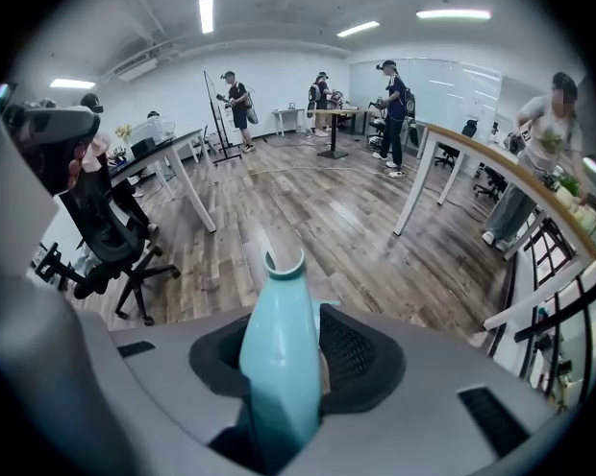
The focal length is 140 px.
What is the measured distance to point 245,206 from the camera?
137.5 centimetres

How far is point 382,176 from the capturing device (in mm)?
1638

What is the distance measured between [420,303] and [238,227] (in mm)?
1379

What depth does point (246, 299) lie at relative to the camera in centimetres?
75.9

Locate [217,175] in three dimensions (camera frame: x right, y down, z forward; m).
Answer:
(-1.332, -1.036, 2.115)

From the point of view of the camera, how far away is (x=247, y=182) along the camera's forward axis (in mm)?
1748

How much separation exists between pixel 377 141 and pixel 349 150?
63.2 centimetres

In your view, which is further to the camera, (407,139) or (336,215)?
(407,139)

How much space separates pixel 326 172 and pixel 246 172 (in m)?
1.182

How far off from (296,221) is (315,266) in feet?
1.453

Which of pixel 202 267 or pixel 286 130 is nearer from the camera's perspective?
pixel 202 267

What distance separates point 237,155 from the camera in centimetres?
251.0

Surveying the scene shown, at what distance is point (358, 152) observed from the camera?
2.359 metres

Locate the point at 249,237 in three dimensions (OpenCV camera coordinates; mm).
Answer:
(-373, -3, 1085)

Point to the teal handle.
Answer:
(276,325)

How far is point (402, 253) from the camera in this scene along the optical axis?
2.836 ft

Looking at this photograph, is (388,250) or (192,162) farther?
(192,162)

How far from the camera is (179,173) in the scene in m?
0.751
